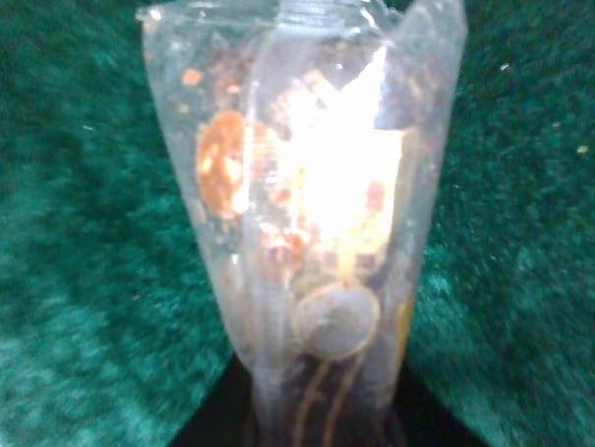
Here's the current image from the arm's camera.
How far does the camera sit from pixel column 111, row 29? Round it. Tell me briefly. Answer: Pixel column 111, row 29 has a depth from the camera of 6 in.
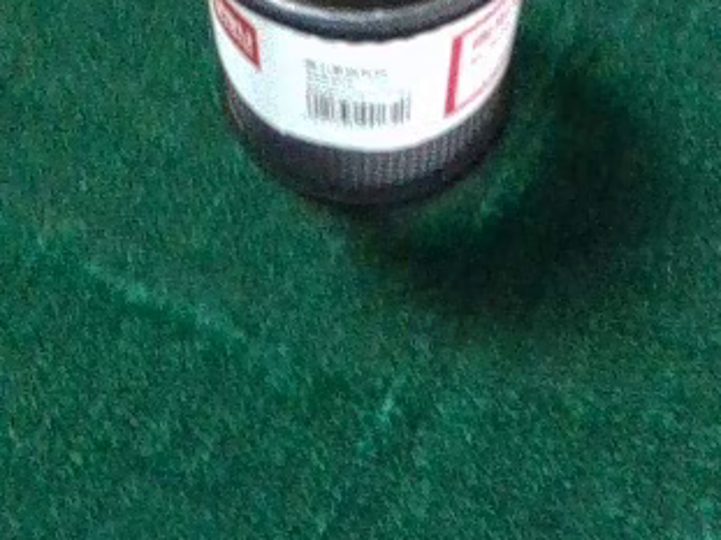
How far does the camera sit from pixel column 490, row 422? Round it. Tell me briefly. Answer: Pixel column 490, row 422 has a depth from the camera of 14 in.
